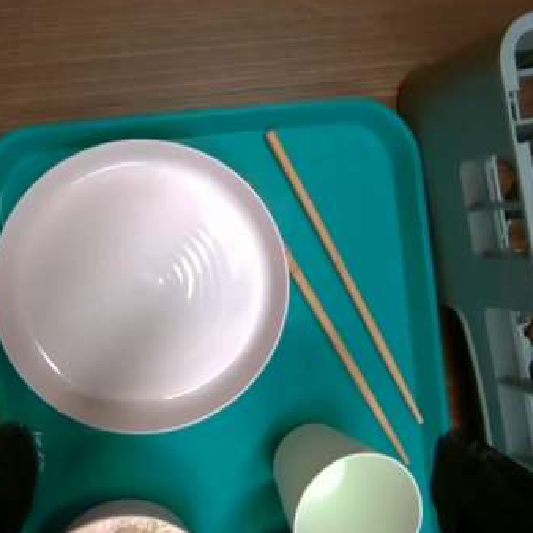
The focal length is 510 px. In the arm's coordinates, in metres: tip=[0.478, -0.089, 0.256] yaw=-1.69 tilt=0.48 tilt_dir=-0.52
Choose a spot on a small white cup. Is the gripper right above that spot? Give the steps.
Small white cup: pixel (349, 489)
Going straight down, the gripper lands at: (159, 313)
Gap right in the picture ~ 0.109 m
Gap up in the picture ~ -0.100 m
Picture right, in the arm's axes = (cos(yaw), sin(yaw)) = (cos(-1.69), sin(-1.69)) = (-0.119, -0.993)
Picture up, in the arm's axes = (-sin(yaw), cos(yaw)) = (0.993, -0.119)
Move = gap right * picture right + gap up * picture up = 0.109 * (-0.119, -0.993) + (-0.100) * (0.993, -0.119) = (-0.112, -0.096) m
Target = tip + move = (0.478, -0.089) + (-0.112, -0.096) = (0.366, -0.185) m
Length of the move = sqrt((-0.112)**2 + (-0.096)**2) = 0.148 m
Lined up (within 0.02 m)? 0.148 >= 0.02, so no
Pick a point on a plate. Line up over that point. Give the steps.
Plate: pixel (137, 281)
Going straight down, the gripper lands at: (159, 313)
Gap right in the picture ~ -0.015 m
Gap up in the picture ~ 0.021 m
Picture right, in the arm's axes = (cos(yaw), sin(yaw)) = (cos(-1.69), sin(-1.69)) = (-0.119, -0.993)
Picture up, in the arm's axes = (-sin(yaw), cos(yaw)) = (0.993, -0.119)
Move = gap right * picture right + gap up * picture up = -0.015 * (-0.119, -0.993) + 0.021 * (0.993, -0.119) = (0.023, 0.012) m
Target = tip + move = (0.478, -0.089) + (0.023, 0.012) = (0.501, -0.077) m
Length of the move = sqrt(0.023**2 + 0.012**2) = 0.026 m
Lined up to begin with (within 0.02 m)? 0.026 >= 0.02, so no
